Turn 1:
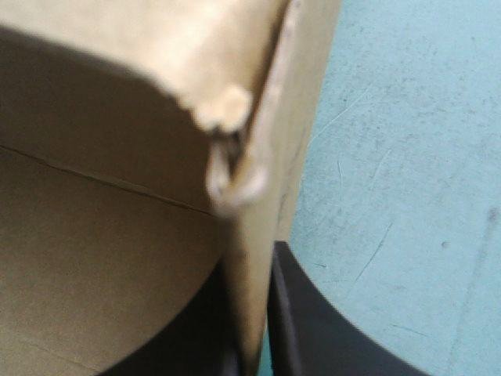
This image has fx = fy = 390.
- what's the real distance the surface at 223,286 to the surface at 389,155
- About 19.9 cm, straight-line.
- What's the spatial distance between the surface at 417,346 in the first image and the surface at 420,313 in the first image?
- Close to 1.7 cm.
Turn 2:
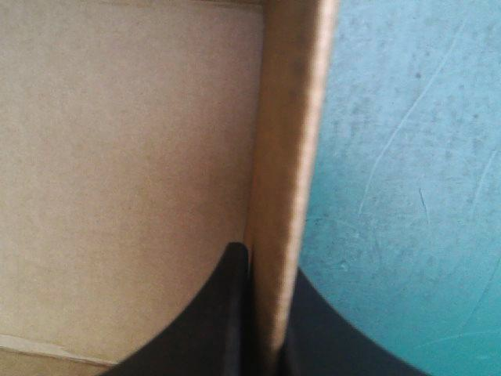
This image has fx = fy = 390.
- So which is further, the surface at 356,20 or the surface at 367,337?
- The surface at 356,20.
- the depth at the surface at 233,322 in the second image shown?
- Close to 7.7 cm.
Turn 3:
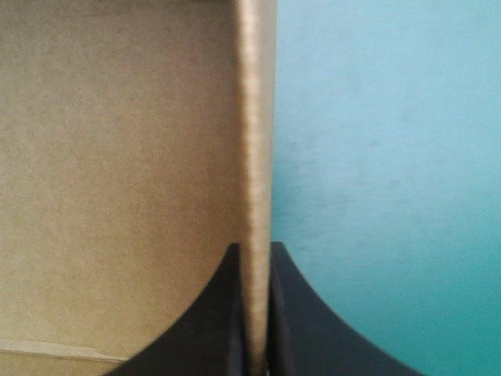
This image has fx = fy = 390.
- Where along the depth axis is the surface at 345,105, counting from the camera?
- 24.3 cm, roughly.
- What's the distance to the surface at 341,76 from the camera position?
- It's 24.2 cm away.
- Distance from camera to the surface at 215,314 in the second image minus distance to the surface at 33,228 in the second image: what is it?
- Depth difference is -9.7 cm.
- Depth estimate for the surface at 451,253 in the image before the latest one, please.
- 18.3 cm from the camera.
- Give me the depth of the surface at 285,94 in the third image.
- Estimated at 24.2 cm.
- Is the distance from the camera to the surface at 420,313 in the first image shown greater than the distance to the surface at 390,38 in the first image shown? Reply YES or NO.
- NO
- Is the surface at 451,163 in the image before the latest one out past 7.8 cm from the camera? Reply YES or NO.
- YES
